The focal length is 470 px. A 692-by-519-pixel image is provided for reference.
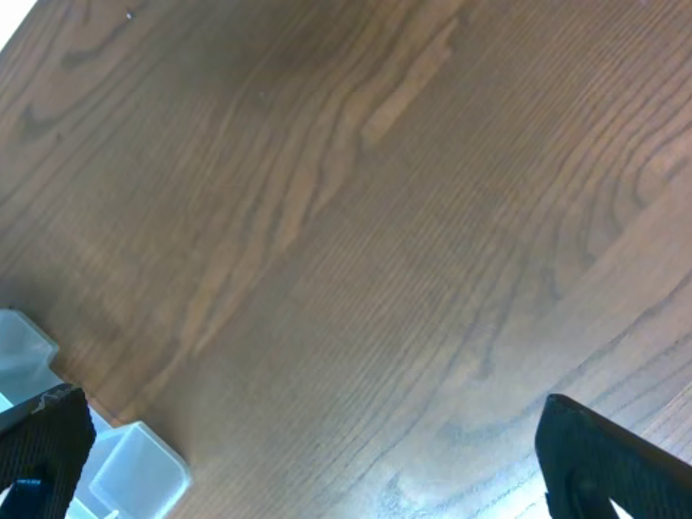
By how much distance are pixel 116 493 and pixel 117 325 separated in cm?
14.7

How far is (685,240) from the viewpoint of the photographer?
34.1cm

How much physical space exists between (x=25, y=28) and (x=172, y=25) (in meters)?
0.159

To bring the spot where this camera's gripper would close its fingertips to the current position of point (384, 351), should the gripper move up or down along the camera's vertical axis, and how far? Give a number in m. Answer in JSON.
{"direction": "down", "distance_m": 0.036}

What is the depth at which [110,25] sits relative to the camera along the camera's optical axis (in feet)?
1.352

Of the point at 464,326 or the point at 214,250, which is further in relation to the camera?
the point at 214,250

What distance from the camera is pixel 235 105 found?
0.391 metres

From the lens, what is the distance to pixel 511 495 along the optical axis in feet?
1.145

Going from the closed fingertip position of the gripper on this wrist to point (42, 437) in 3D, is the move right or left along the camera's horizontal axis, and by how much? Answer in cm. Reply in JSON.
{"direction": "left", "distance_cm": 4.6}

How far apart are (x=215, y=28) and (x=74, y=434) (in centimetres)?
39.3

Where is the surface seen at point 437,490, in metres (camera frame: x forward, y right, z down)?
(0.356, 0.068, 0.173)

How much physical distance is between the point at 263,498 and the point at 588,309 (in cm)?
28.9

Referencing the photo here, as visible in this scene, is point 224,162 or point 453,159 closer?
point 453,159

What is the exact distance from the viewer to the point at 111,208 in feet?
1.328

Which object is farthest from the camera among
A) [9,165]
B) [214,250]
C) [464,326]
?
[9,165]

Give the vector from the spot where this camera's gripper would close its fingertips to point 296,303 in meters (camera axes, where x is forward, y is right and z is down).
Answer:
(0.283, -0.033, 0.001)

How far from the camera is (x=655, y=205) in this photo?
344mm

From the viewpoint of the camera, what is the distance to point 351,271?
372 millimetres

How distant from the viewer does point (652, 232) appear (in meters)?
0.343

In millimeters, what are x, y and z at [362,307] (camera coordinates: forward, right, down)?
(369, 12, 38)

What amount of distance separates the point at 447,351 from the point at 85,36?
42.7cm

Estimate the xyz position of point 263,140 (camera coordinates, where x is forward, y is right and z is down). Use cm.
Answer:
(38.6, -7.0, -9.9)

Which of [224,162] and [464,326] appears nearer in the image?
[464,326]

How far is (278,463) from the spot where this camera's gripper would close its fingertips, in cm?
31.1

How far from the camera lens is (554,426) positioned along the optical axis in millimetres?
91

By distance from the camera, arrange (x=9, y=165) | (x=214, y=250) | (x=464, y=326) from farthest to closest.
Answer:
1. (x=9, y=165)
2. (x=214, y=250)
3. (x=464, y=326)

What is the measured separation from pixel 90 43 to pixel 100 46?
1.2 centimetres
